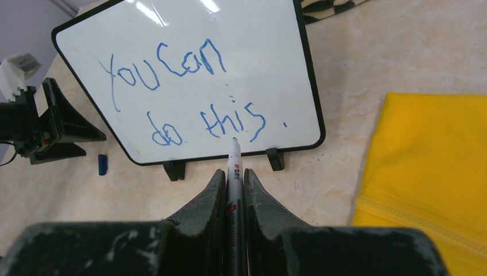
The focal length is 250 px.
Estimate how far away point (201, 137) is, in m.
0.321
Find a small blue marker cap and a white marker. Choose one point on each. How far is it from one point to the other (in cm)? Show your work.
Small blue marker cap: at (102, 157), depth ≈ 45.5 cm
White marker: at (235, 179), depth ≈ 12.3 cm
Gap across the image ≈ 25.7 cm
Depth gap = 45.5 − 12.3 = 33.2 cm
Total distance = √(gap across the image² + depth gap²) = √(25.7² + 33.2²) = 42.0 cm
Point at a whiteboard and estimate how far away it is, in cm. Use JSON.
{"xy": [192, 68], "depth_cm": 26.9}
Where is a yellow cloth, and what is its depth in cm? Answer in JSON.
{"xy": [423, 192], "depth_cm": 22.3}
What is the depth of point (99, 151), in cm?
47.8
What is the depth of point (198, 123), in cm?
31.0
